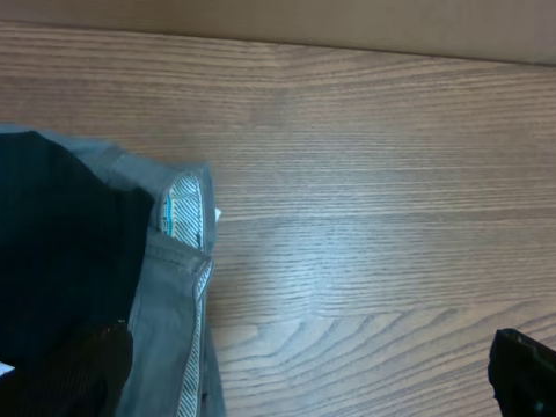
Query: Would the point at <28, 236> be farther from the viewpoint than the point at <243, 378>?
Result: no
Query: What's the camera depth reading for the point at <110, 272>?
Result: 20 cm or so.
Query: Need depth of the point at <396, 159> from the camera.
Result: Estimated at 35 cm.
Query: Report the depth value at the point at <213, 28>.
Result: Estimated at 33 cm.
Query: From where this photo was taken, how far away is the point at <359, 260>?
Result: That's 33 cm.
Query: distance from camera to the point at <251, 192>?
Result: About 33 cm.
